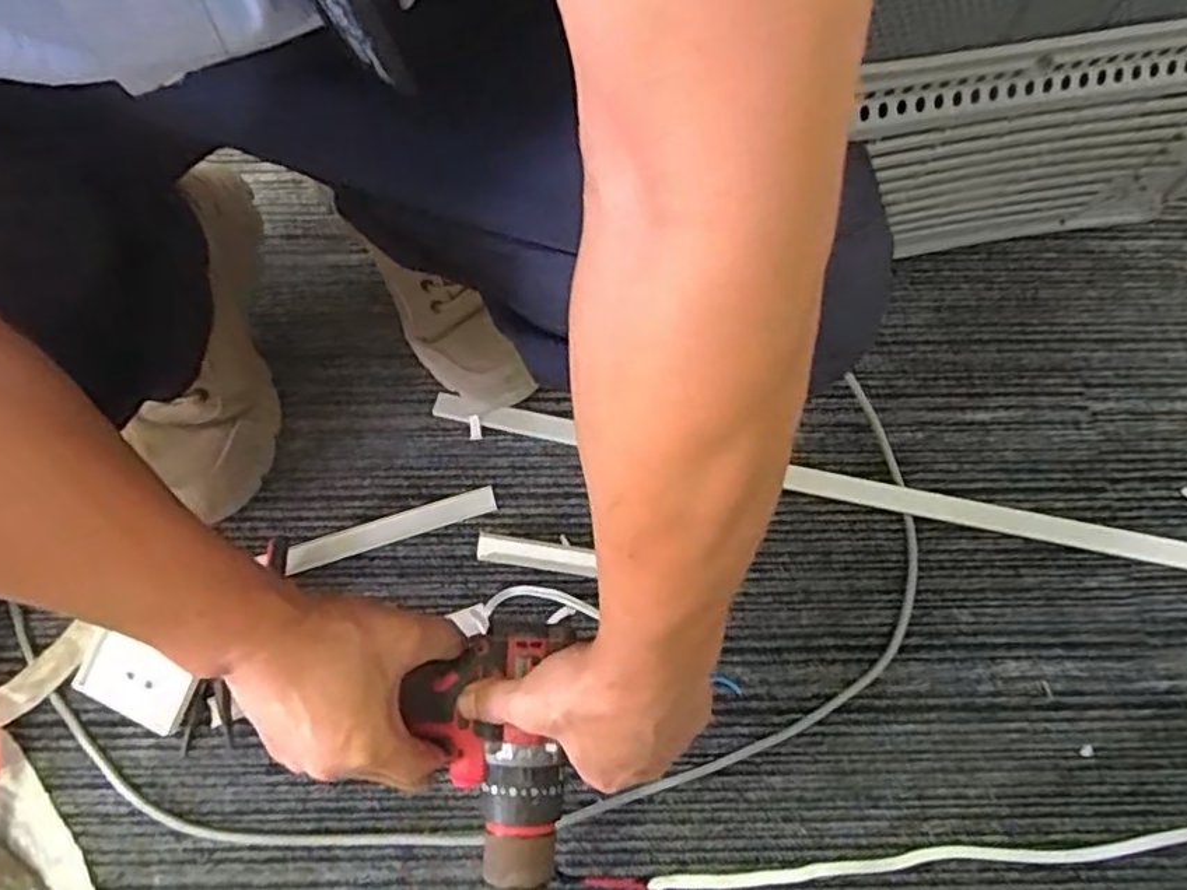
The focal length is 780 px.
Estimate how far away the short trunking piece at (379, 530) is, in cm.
60.8
